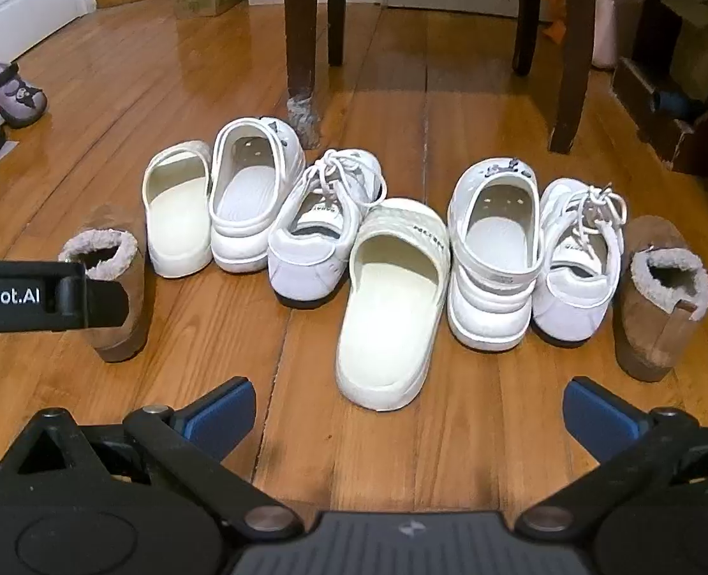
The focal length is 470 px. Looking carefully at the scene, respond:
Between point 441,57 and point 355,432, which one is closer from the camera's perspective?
point 355,432

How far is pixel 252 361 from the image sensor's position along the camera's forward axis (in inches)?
18.00

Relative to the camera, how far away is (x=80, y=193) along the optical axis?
674 millimetres

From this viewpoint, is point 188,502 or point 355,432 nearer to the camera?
point 188,502

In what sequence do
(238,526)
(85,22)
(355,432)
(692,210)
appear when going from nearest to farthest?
(238,526), (355,432), (692,210), (85,22)

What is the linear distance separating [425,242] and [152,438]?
0.402 metres

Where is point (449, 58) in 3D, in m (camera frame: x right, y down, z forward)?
(0.214, -0.530, 0.990)

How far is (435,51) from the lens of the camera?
1029mm

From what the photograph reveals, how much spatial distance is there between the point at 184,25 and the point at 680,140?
144.4 centimetres

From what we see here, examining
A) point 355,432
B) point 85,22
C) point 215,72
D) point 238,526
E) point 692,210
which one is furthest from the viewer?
point 85,22

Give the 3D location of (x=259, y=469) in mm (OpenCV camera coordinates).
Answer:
(-83, 155, 378)

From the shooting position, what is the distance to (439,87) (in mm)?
877

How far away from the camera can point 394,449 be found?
1.277 ft

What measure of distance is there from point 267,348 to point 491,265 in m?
0.233

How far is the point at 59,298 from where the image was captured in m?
0.129

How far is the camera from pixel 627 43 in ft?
2.883

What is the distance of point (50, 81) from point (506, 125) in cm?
125.6

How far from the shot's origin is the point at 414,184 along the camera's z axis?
25.42 inches

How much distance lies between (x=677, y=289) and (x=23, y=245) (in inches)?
33.43

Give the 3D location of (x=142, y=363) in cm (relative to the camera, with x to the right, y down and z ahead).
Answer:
(-22.1, 8.0, 45.5)

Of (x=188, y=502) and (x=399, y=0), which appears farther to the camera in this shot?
(x=399, y=0)

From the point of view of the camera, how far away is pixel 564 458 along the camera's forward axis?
1.209ft

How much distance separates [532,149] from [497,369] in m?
0.436
